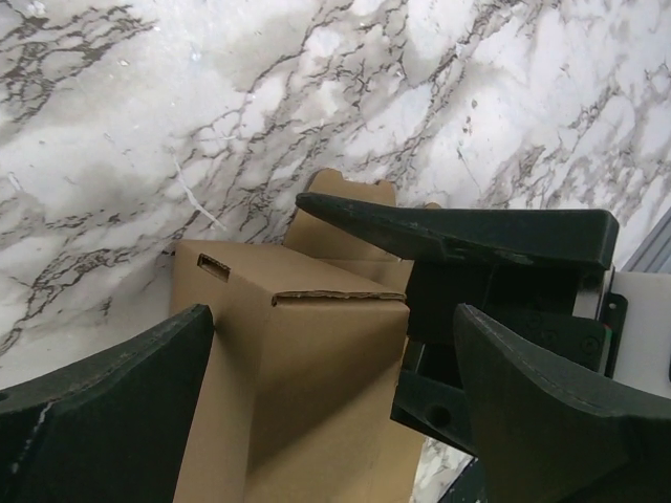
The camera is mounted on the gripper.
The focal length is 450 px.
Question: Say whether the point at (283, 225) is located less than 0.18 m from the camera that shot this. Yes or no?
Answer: no

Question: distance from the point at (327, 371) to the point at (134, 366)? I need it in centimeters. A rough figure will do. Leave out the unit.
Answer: 6

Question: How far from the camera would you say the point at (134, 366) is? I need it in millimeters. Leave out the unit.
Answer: 96

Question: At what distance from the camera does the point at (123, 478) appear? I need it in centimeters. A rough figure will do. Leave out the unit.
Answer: 9

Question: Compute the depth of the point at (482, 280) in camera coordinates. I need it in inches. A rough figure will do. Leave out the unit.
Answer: 8

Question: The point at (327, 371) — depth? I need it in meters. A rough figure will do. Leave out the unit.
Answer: 0.14

